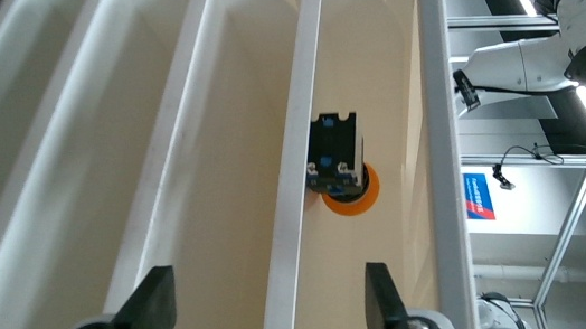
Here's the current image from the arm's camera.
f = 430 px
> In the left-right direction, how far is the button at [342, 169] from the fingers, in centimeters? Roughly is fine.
right: 3 centimetres
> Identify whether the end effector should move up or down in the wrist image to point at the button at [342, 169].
up
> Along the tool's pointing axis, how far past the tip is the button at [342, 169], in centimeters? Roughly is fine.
7 centimetres
